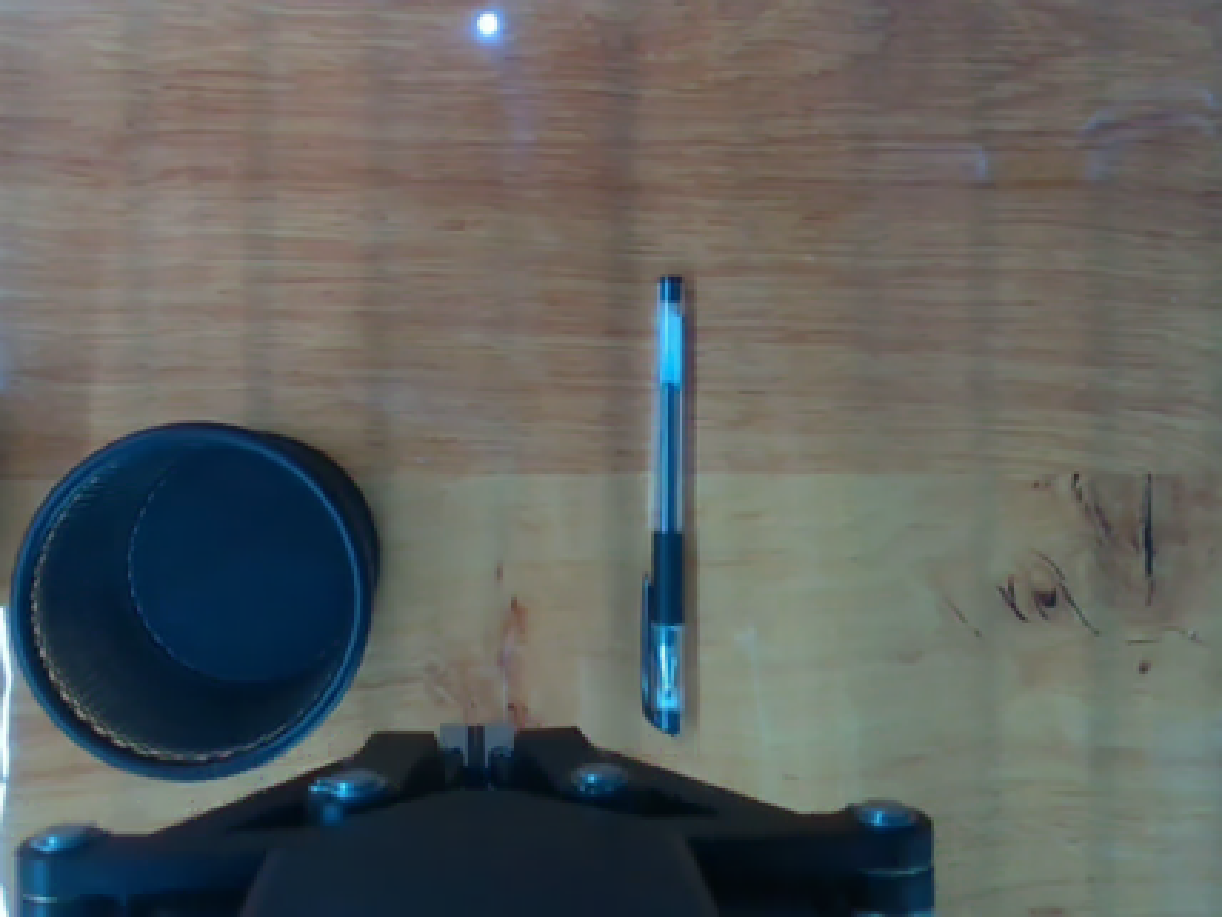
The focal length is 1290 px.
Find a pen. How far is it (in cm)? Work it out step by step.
Location: (666, 701)
Edges: (663, 278), (663, 729)
Apparent size = 729 - 278 = 451 px
Actual size: about 14.3 cm
Distance from the camera = focal length * actual size / apparent size = 1290 * 14.3 / 451 = 40.9 cm
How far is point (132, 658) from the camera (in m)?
0.380
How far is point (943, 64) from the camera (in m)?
0.414
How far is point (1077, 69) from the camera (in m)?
0.415
